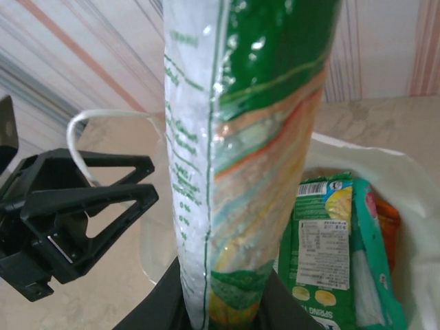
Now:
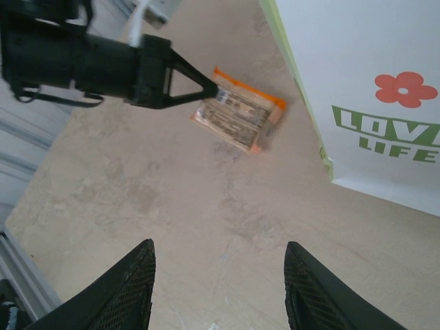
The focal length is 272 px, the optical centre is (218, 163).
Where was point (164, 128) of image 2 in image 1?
[118, 269]
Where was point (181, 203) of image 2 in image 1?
out of view
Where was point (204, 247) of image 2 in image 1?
out of view
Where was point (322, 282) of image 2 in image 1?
on the gripper
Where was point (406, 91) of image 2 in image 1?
out of view
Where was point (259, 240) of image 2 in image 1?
out of view
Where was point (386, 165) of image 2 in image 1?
out of view
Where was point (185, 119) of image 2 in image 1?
[136, 262]
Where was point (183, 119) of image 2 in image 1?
[134, 263]
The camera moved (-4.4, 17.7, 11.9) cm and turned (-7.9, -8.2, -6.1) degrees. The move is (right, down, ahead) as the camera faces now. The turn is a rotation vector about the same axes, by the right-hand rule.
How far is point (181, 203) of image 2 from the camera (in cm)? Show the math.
Same point in image 1: out of view, so can't triangulate
Estimated depth ~ 37.4 cm
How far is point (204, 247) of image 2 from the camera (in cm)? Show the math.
Same point in image 1: out of view, so can't triangulate
Estimated depth ~ 32.7 cm
